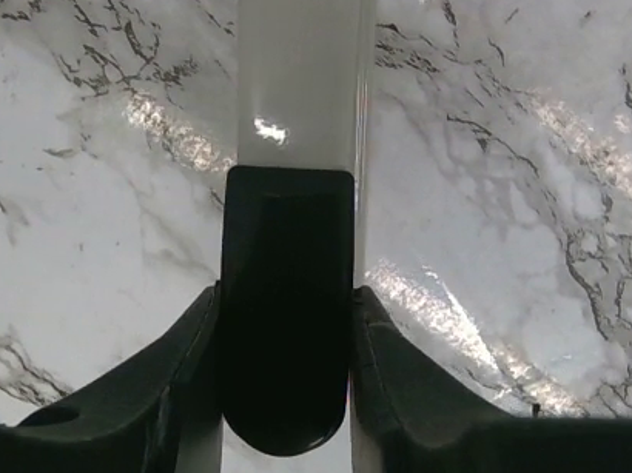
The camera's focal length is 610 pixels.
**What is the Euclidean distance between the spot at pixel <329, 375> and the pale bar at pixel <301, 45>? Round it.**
3 in

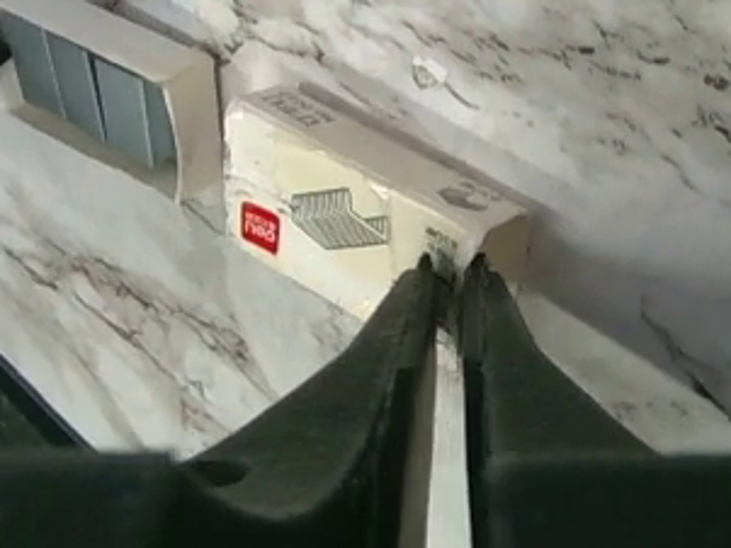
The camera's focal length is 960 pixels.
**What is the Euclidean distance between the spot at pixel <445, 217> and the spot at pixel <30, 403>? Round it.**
12 in

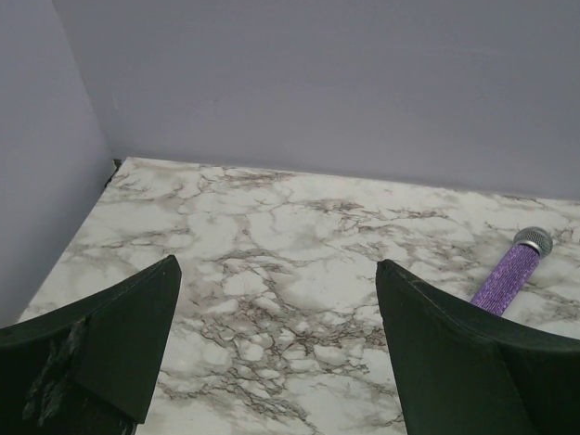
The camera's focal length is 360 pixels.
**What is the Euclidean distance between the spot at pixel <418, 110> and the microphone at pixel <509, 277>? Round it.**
11 in

